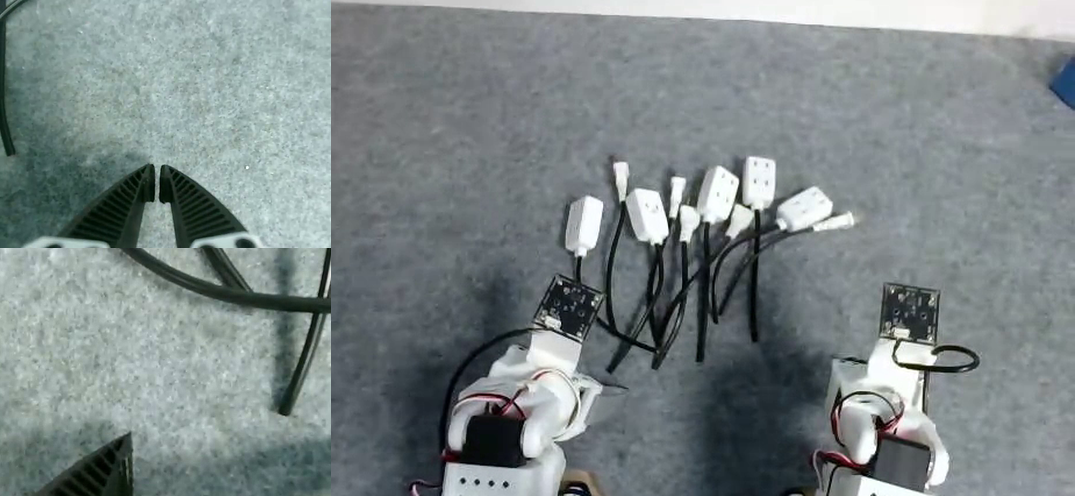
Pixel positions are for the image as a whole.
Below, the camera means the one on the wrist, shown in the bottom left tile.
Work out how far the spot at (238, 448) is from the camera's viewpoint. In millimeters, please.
125 mm

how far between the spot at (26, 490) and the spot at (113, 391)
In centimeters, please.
4.4 cm

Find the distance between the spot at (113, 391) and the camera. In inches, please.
5.2 in

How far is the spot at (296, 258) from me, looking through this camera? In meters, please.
0.126 m

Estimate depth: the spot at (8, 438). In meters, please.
0.137 m

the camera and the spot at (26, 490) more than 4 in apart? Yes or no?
Yes

